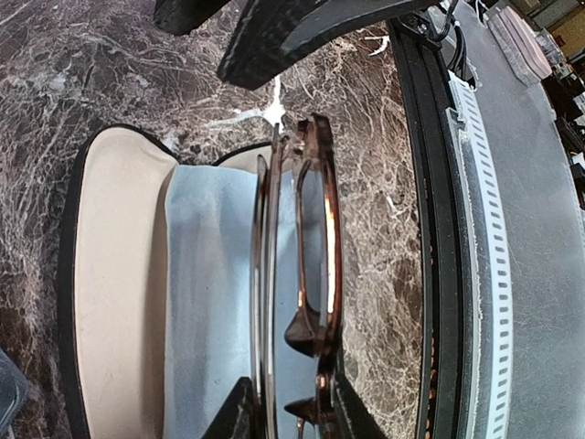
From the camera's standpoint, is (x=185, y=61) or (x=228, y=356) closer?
(x=228, y=356)

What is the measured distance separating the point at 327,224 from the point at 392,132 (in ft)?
0.586

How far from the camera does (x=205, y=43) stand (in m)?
0.179

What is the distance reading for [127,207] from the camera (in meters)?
0.104

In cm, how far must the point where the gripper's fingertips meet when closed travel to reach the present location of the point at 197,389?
4.2

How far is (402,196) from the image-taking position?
0.677 ft

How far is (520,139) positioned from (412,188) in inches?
10.84

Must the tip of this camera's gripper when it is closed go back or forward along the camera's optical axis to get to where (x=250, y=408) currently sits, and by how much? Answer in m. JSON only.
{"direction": "back", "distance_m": 0.022}

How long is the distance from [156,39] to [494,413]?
0.381 meters

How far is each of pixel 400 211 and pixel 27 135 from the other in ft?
0.756

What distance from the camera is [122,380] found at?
3.60 inches

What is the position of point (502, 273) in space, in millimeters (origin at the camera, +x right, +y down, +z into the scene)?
(195, 47, 232)

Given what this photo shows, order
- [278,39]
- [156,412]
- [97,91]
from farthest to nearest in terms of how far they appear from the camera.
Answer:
[97,91] → [156,412] → [278,39]

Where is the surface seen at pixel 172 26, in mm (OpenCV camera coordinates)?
(-36, -63, 84)

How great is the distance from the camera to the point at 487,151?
27.6 centimetres

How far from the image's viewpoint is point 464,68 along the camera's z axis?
319mm

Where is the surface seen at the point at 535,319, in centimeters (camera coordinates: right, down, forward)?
(26.0, 10.2, 24.2)

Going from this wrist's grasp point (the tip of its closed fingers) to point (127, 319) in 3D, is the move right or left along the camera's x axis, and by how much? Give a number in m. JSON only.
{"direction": "left", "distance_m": 0.058}

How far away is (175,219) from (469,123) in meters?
0.297

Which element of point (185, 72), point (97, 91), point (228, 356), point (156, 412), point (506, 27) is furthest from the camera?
point (506, 27)

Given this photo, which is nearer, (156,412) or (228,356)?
(156,412)

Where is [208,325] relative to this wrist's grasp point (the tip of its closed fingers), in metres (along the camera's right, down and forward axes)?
(-0.034, -0.011, 0.029)

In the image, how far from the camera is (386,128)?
0.220 m

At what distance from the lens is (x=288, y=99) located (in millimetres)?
191

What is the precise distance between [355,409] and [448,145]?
9.84 inches

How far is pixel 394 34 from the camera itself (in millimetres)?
276

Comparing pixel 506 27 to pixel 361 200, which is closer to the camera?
pixel 361 200
